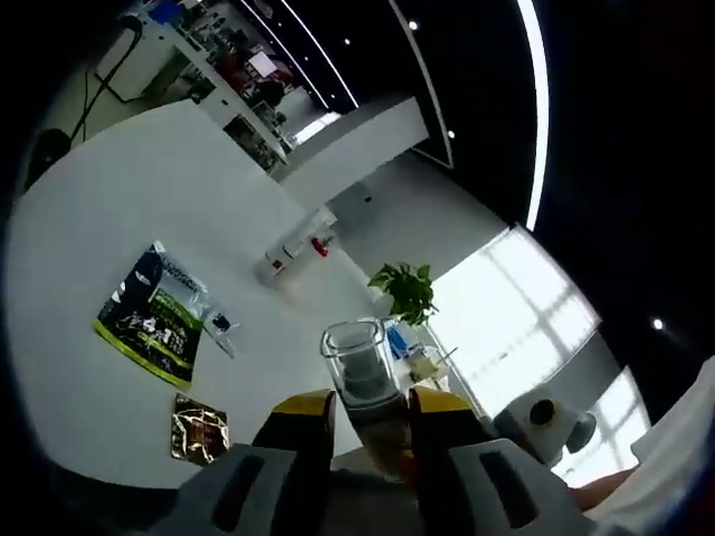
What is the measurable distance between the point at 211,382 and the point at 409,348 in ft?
3.17

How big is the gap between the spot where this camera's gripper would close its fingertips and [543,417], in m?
0.15

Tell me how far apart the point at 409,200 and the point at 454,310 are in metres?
1.75

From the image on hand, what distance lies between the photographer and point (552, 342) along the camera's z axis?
6.455 feet

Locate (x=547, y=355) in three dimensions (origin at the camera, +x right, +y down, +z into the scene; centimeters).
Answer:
(195.7, 79.6, 193.7)

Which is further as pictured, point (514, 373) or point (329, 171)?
point (329, 171)

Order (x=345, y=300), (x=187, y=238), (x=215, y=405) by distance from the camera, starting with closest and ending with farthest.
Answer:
(x=215, y=405)
(x=187, y=238)
(x=345, y=300)

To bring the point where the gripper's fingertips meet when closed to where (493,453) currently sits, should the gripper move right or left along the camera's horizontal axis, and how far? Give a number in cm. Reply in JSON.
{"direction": "right", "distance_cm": 3.7}

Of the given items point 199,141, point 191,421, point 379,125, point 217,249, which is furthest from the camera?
point 379,125

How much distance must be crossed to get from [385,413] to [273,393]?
24.0 centimetres

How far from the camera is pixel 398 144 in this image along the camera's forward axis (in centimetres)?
274.8

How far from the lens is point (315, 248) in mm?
462

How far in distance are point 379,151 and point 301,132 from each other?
3414 millimetres

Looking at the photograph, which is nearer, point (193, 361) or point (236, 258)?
point (193, 361)

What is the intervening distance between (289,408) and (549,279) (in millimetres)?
3047

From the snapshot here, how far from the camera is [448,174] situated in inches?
128.50

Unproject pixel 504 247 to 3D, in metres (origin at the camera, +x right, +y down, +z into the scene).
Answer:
(1.701, -0.443, 2.589)

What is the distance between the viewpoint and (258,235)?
536 mm

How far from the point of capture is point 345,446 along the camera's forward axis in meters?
0.31

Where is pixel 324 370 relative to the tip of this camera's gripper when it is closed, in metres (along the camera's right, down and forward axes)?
(-0.083, 0.119, 0.307)

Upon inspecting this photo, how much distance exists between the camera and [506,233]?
2.63m

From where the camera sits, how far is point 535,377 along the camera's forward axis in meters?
1.91

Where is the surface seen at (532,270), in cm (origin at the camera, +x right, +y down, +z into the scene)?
(196.4, -14.3, 234.0)

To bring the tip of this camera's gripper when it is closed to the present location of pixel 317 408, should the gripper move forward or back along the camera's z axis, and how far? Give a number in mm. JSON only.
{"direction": "back", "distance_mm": 35}

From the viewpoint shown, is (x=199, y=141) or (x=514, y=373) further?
(x=514, y=373)

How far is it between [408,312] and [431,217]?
2.23m

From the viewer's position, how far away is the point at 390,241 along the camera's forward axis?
3149mm
